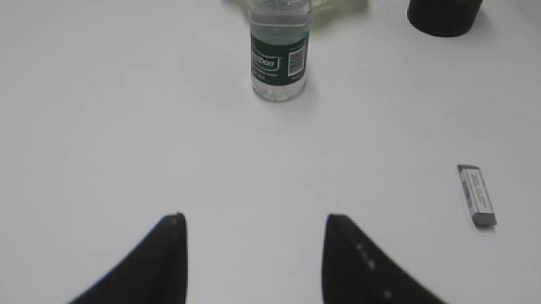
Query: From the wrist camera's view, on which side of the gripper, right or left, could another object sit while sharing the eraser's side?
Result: right
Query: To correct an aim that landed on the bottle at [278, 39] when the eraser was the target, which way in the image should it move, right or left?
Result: right
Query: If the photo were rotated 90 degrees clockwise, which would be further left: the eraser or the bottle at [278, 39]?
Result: the eraser
